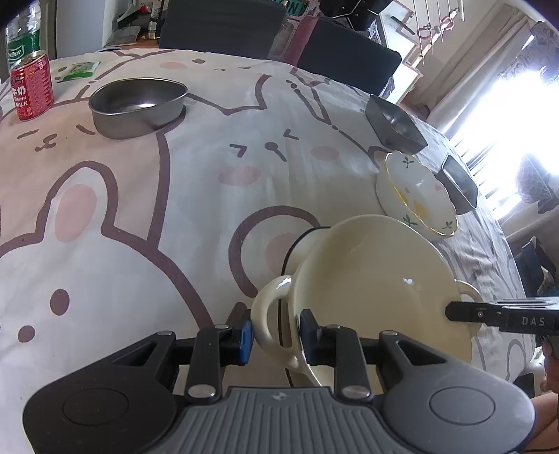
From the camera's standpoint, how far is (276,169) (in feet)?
0.98

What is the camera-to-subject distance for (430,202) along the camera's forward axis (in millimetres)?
378

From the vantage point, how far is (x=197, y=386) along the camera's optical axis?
0.06 meters

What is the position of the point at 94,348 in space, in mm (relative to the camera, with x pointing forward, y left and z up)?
(152, 139, -70)

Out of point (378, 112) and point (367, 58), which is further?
point (367, 58)

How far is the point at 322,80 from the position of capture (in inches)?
19.29

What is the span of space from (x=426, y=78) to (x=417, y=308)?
3275 millimetres

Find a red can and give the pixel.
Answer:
[31,88]

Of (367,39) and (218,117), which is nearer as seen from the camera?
(218,117)

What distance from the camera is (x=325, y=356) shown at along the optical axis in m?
0.10

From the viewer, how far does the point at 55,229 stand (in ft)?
0.57

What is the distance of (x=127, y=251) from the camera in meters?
0.20

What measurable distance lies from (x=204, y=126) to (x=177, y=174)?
9.3 centimetres

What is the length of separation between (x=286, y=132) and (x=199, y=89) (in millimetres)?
156

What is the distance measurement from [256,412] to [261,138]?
0.33 meters

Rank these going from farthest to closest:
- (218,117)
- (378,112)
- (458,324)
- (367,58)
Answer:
(367,58) > (378,112) > (218,117) > (458,324)

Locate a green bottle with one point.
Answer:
(21, 45)

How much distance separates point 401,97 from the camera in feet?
6.61

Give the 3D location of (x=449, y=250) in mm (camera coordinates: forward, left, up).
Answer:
(361, -279, 7)

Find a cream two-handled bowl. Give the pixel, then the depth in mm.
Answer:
(377,279), 216 mm

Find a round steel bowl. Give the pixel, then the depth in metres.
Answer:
[137,104], 0.255 metres
